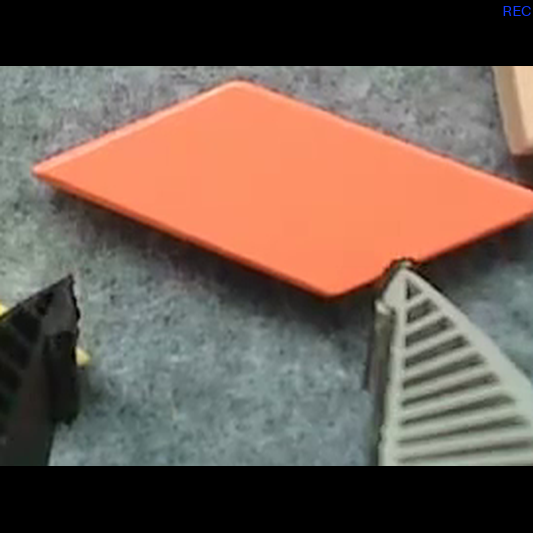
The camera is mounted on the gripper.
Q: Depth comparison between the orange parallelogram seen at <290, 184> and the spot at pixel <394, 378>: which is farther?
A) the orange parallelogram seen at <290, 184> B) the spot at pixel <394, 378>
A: A
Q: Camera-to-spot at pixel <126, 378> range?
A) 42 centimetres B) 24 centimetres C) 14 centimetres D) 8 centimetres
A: C
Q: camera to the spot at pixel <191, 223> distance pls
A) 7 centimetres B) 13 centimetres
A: B
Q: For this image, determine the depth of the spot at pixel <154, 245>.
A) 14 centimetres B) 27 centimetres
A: A
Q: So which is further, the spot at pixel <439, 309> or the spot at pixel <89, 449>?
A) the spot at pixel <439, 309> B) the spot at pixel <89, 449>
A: B
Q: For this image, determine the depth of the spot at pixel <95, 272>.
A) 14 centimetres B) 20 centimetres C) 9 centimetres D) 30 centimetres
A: A
